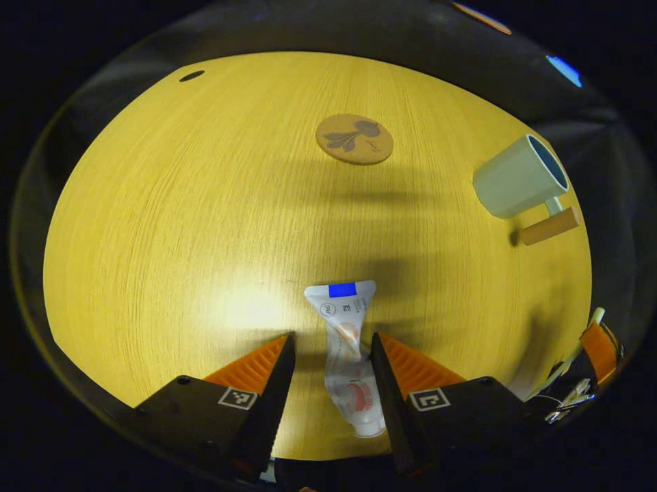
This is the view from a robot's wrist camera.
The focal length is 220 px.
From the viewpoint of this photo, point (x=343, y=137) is 7 in away.
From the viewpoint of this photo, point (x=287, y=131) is 7 in away.
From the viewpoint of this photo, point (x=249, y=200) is 6 in away.
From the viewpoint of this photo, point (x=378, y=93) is 9 in away.
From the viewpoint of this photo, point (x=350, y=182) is 7 in away.
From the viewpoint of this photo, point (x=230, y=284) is 6 in away.
